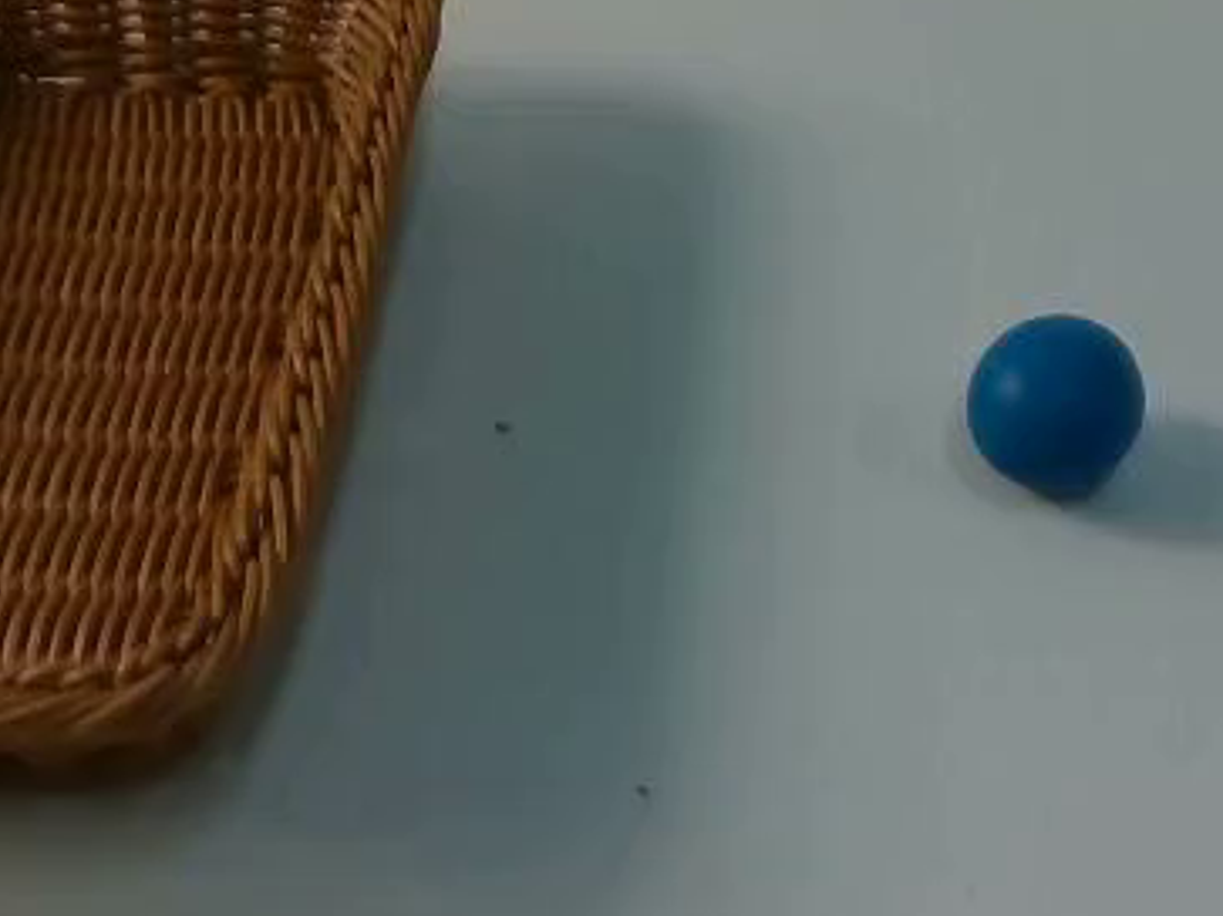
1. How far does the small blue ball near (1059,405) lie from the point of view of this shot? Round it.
19 in
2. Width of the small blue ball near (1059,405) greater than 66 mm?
no
